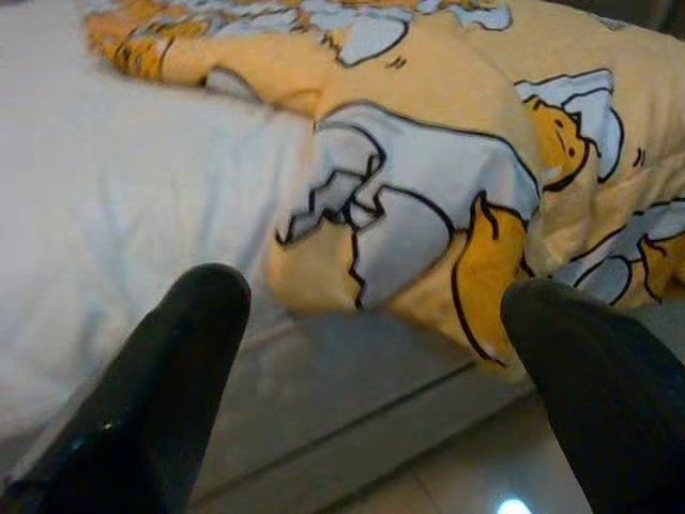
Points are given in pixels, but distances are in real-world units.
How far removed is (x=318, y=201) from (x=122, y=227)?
16.8cm

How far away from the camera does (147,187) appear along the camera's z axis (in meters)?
0.40

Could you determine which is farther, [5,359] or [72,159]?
[72,159]

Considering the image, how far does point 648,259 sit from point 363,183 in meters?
0.47

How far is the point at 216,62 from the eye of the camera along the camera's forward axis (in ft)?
1.72

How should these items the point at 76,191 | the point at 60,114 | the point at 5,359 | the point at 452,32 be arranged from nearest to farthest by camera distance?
the point at 5,359 → the point at 76,191 → the point at 60,114 → the point at 452,32

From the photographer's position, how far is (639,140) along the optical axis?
49.9 cm

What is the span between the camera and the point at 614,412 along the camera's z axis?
67mm

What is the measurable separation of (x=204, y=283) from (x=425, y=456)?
2.725 feet

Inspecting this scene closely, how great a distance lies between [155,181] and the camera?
404 mm

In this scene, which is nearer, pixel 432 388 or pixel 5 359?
pixel 5 359

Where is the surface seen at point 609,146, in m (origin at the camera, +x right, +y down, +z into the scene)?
(0.299, -0.127, 0.489)

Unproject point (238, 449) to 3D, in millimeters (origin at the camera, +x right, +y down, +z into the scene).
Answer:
(-114, 202, 458)

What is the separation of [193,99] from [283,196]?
0.789ft

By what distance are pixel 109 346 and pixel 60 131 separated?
0.960ft

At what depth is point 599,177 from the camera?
0.49 m

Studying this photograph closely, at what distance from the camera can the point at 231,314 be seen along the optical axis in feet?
0.31

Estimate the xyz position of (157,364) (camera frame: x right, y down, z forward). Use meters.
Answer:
(-0.028, 0.016, 0.064)

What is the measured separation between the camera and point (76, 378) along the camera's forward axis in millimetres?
318

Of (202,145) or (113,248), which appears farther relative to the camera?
(202,145)

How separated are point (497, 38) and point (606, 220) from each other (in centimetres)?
32.2

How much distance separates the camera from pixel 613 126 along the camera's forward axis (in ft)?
1.64

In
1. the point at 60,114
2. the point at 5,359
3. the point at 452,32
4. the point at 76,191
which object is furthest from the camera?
the point at 452,32
